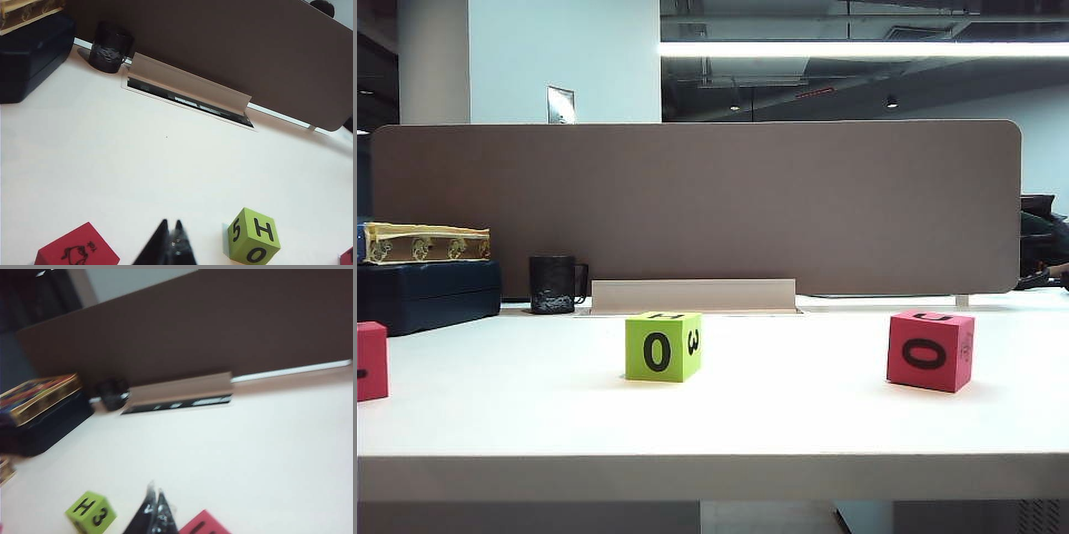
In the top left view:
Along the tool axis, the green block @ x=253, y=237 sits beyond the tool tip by seven inches.
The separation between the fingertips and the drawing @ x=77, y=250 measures eight inches.
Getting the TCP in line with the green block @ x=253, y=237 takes three inches right and nine inches down.
